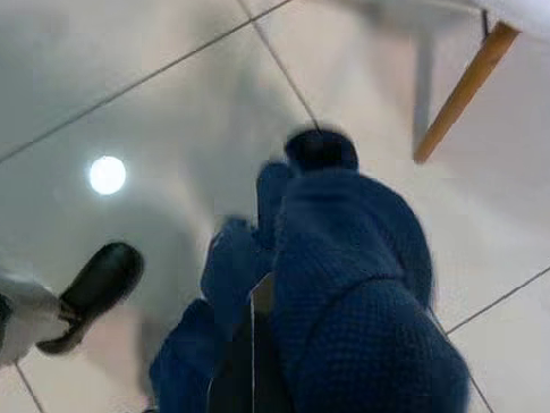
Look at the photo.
Is the surface at (83, 161) located more distant from the camera compared to the surface at (364, 281)? Answer yes or no.
yes

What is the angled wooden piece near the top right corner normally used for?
It is a furniture leg, used to hold a piece of furniture up off the floor.

How far is the surface at (134, 163) from me, looking through this camera? Use a full sentence.
The surface at (134, 163) is at a depth of 67.7 cm.

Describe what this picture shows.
A blurry downward view of a pale tiled floor, with dark blue textured material in the foreground, a foot in a black shoe on the left and a wooden furniture leg at the upper right.

Work out how far the surface at (83, 367) is from the camera's viewpoint. Use a full sentence.
Looking through the camera, the surface at (83, 367) is about 63.3 cm away.

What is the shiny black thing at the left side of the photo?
It is a black shoe on someone's foot.

Is the point at (363, 345) nearer the camera than the surface at (529, 331), or is it the reverse? Use a full sentence.
Looking at the point at (363, 345) and the surface at (529, 331), what sits nearer the lens is the point at (363, 345).

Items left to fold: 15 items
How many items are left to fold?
There are 15 items left to fold.

